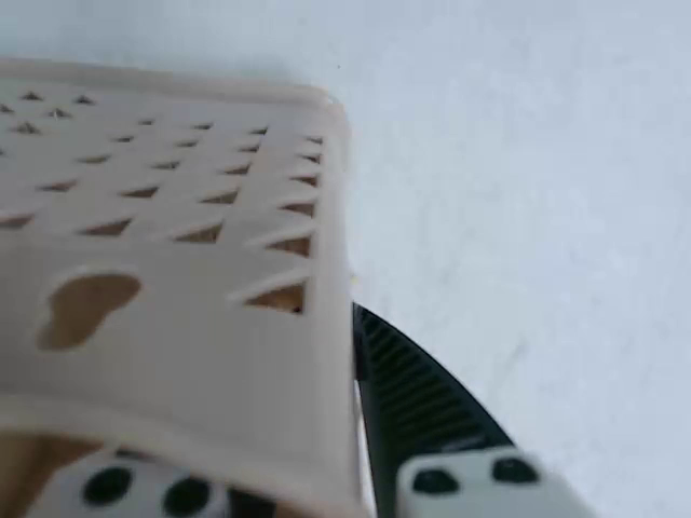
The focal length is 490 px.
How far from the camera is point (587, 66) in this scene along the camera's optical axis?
23.2 centimetres

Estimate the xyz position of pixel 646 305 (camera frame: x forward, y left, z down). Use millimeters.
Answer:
(237, -148, 26)

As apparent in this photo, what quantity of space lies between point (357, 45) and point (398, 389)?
173 mm

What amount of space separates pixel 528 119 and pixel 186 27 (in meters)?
0.163

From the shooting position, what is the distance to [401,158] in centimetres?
23.1

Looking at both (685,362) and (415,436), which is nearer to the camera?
(415,436)

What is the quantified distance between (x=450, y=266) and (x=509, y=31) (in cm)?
11.2

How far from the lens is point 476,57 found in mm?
230

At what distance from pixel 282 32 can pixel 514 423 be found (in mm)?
210

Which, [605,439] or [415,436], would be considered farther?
[605,439]

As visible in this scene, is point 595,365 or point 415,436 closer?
point 415,436

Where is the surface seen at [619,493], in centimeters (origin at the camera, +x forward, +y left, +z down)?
(24.0, -13.7, 11.9)

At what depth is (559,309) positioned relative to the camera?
0.773 ft

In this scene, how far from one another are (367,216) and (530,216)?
0.078 metres

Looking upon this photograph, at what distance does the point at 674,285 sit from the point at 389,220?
14.1cm

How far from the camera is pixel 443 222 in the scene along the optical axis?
0.763 feet

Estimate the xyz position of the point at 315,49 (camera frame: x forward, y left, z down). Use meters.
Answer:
(0.223, 0.011, -0.092)

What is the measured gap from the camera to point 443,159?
0.232m

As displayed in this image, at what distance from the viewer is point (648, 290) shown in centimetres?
23.7

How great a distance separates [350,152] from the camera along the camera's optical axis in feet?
0.739

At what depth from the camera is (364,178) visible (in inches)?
8.98
